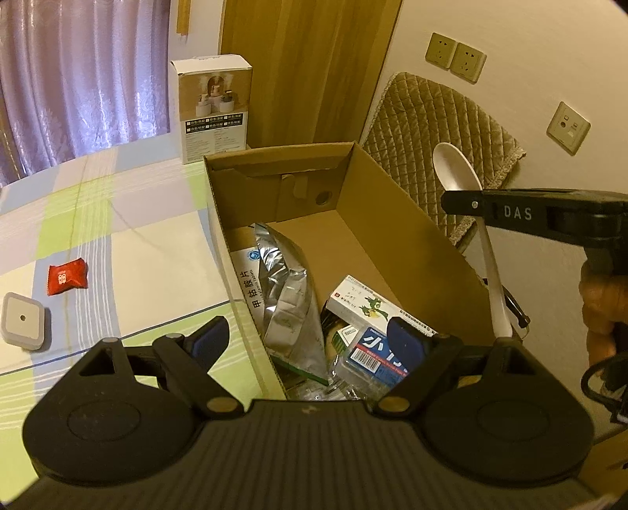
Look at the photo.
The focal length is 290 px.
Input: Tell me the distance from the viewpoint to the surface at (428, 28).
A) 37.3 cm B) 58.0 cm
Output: B) 58.0 cm
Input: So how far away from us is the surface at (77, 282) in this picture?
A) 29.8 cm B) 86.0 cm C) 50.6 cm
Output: A) 29.8 cm
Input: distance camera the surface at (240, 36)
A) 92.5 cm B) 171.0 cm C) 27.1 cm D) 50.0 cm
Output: D) 50.0 cm
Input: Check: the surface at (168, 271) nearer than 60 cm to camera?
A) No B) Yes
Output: B) Yes
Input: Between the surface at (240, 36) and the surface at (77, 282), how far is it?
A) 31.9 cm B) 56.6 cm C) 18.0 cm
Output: B) 56.6 cm
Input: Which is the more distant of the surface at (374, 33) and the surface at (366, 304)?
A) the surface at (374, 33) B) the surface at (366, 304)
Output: A) the surface at (374, 33)
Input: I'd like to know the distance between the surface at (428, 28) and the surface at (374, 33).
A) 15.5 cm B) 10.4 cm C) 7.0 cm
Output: A) 15.5 cm
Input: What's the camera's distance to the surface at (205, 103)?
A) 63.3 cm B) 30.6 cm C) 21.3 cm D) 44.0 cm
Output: D) 44.0 cm
